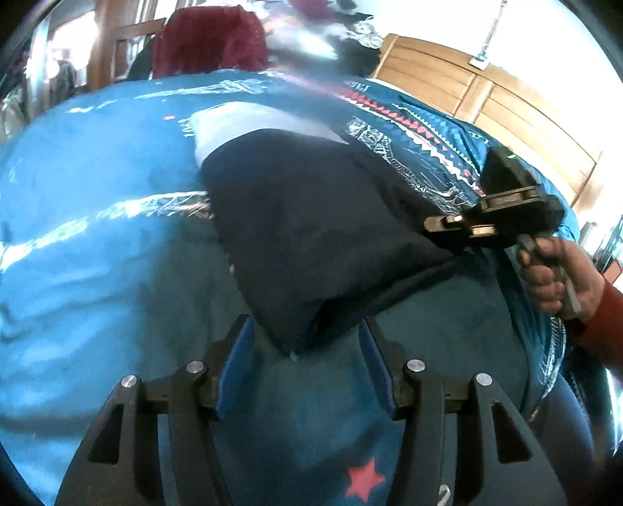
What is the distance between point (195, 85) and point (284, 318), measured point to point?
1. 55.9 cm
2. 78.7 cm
2. 78.7 cm
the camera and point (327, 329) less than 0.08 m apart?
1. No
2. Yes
1. No
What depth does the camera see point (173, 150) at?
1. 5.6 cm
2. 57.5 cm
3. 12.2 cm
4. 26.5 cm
4. 26.5 cm
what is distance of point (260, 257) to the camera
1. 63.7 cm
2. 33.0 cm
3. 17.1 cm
3. 17.1 cm
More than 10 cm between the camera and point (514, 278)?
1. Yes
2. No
1. Yes
